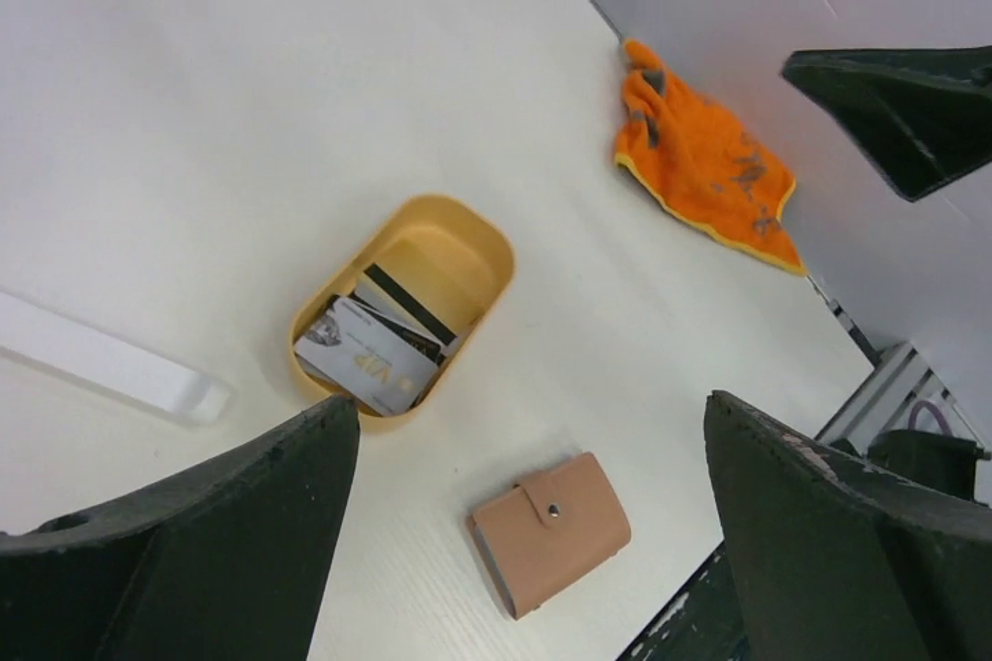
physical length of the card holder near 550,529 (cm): 10.9
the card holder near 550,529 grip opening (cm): 7.6
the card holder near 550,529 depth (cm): 41.1
